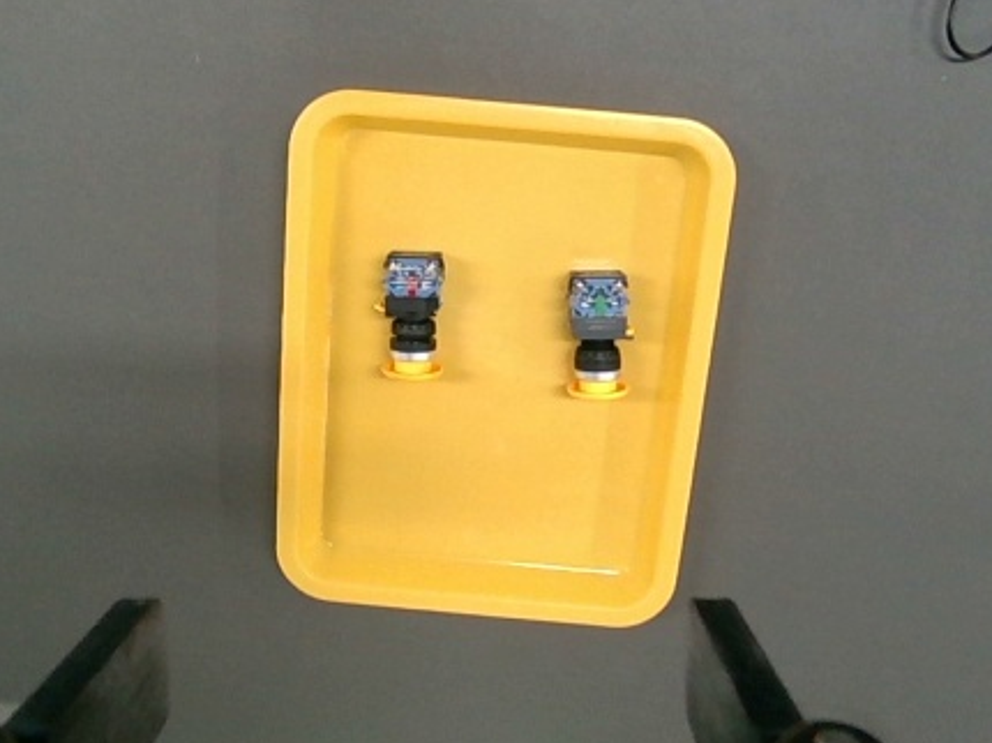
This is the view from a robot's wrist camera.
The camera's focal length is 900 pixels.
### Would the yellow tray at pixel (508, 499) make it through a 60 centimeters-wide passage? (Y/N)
Y

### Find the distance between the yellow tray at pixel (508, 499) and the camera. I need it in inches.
23.8 inches

